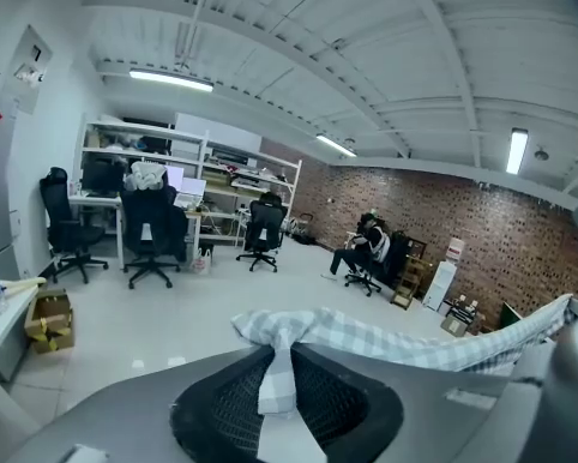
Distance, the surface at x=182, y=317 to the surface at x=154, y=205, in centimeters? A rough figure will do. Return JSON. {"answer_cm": 100}
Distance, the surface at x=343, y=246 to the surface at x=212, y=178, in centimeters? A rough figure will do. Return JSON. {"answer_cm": 349}
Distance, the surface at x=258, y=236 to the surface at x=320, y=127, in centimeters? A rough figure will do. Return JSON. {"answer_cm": 290}
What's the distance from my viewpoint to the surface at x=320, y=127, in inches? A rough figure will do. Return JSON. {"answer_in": 147}
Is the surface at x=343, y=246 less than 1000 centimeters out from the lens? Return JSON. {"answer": true}
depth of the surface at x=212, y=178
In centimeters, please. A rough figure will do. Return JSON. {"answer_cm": 283}
